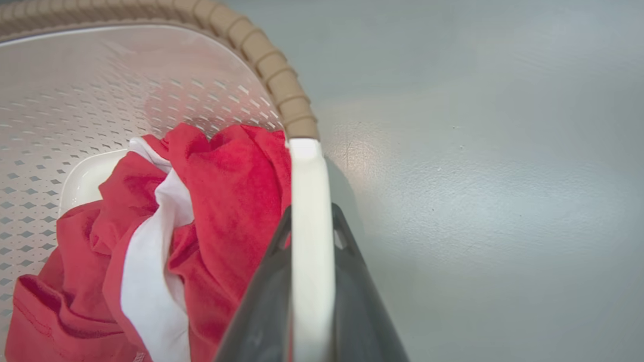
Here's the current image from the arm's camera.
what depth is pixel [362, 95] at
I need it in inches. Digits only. 10.1
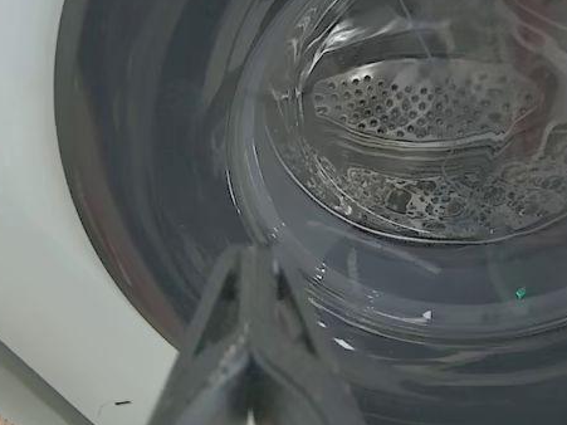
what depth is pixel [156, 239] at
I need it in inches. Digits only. 16.1
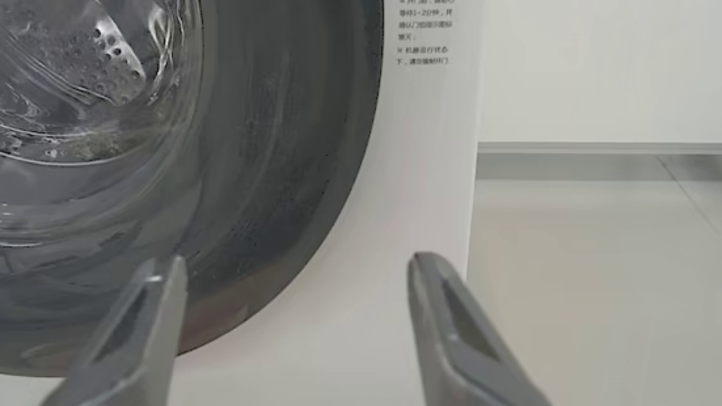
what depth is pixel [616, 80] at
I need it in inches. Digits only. 41.5
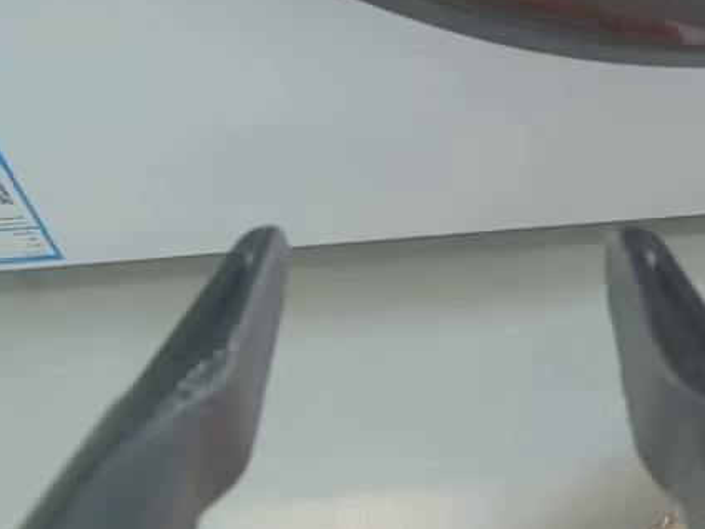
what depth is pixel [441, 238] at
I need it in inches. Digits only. 19.7
